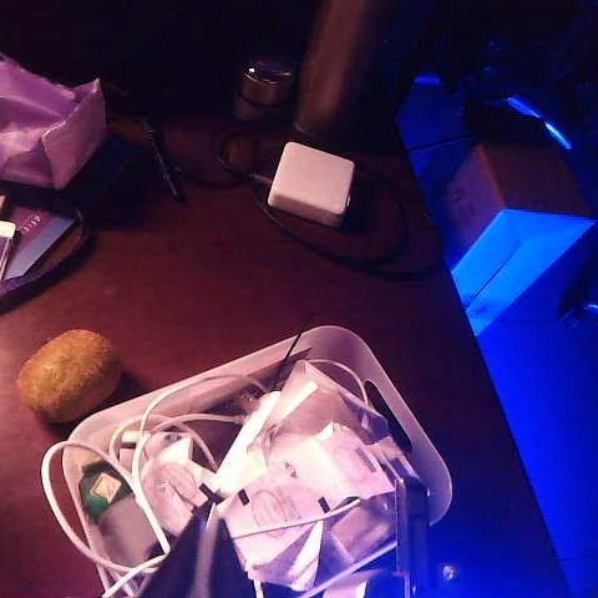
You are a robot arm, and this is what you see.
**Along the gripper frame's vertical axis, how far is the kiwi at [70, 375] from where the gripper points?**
15.9 cm down.

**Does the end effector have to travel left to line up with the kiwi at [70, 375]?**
Yes.

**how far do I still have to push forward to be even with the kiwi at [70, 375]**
Approximately 25.5 cm.

